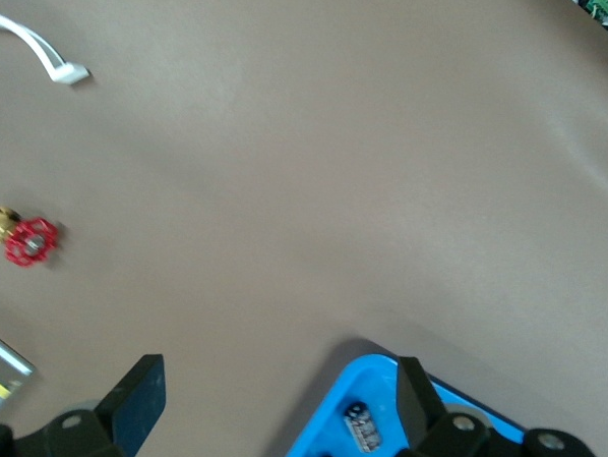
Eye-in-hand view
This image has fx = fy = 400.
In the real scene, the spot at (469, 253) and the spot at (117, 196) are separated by 38.8 centimetres, point to point.
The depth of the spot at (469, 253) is 43.7 centimetres.
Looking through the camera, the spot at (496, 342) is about 45.5 centimetres away.
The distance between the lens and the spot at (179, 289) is 43.5 centimetres.
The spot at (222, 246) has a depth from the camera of 42.9 centimetres.
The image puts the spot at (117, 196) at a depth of 41.7 centimetres.
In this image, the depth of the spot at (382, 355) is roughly 42.3 centimetres.
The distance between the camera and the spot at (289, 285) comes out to 43.8 centimetres.
